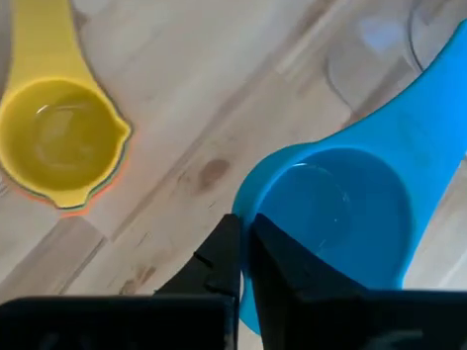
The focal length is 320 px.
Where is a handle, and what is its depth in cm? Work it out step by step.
Pixel: (46, 49)
Opposite edges: (12, 40), (76, 33)
Size in pixels = √((76 − 12)² + (40 − 33)²) = 64 px
Real size ≈ 3.5 cm
Distance from the camera = focal length × real size / size in pixels = 320 × 3.5 / 64 = 17.5 cm
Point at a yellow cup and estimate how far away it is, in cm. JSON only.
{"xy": [59, 128], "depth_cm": 21.8}
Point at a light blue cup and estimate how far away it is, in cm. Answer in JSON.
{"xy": [347, 188], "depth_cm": 12.2}
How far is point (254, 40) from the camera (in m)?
0.283
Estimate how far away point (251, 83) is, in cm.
28.6
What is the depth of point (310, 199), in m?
0.123
